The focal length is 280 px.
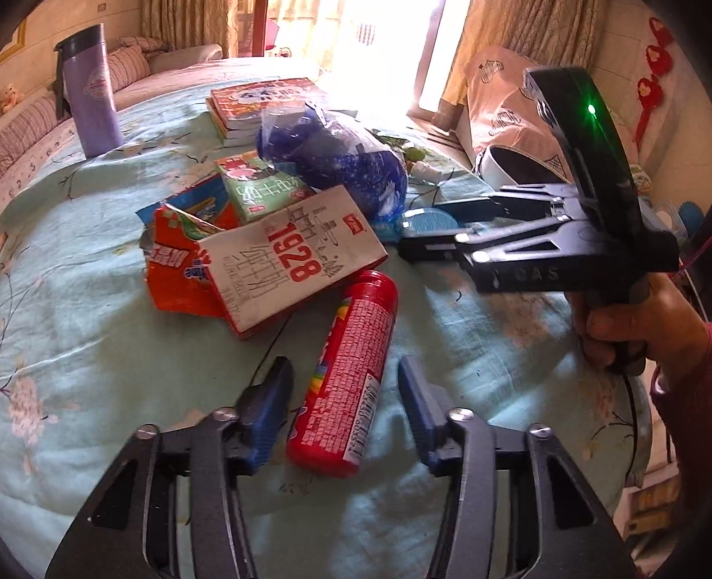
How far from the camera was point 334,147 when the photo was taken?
0.425ft

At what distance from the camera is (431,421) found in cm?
7.6

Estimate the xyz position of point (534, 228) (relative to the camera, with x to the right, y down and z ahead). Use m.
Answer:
(0.093, -0.032, 0.121)

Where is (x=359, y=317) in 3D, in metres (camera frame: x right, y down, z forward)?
(0.001, 0.011, 0.114)

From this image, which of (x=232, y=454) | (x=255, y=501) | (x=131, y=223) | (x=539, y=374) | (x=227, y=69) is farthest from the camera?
(x=227, y=69)

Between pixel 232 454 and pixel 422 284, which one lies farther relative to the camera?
pixel 422 284

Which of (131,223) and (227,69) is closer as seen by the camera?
(131,223)

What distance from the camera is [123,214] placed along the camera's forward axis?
6.62 inches

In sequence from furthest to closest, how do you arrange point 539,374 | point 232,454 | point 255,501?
point 539,374 → point 255,501 → point 232,454

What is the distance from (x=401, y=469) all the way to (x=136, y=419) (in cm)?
12.7

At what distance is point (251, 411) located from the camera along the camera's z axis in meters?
0.080

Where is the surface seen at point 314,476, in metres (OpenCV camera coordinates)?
(-0.016, 0.078, 0.097)

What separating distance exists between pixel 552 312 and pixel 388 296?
5.60 inches

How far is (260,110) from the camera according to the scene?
0.807 feet

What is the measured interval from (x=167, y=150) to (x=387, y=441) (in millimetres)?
331

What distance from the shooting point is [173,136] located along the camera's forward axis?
24.8cm

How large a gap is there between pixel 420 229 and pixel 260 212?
0.340 feet

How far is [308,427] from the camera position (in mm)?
85

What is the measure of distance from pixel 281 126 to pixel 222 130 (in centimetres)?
17.9

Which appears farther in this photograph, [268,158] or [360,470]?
[268,158]

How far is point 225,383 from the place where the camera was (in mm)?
114

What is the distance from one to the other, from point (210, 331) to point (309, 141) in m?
0.108

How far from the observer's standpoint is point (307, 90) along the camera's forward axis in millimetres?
322
